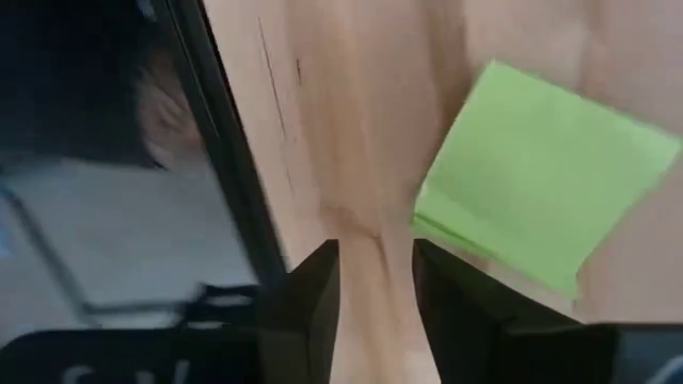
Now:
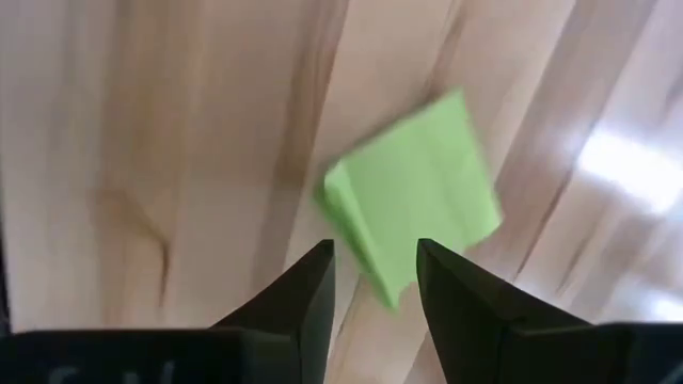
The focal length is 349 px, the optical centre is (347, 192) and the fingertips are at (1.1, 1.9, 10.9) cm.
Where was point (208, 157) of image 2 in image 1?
[389, 156]
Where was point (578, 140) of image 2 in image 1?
out of view
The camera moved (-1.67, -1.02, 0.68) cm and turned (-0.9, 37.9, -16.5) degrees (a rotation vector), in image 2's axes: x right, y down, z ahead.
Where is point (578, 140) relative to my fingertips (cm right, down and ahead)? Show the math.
Match in image 1: out of view, so can't triangulate
Depth: about 17.0 cm
Right of the camera: about 11.4 cm
Down from the camera: about -2.6 cm
From the fingertips = (right, down, depth) - fingertips = (11.4, -2.6, 17.0) - (1.1, 1.9, 10.9) = (10.3, -4.5, 6.1) cm
Between the fingers? no
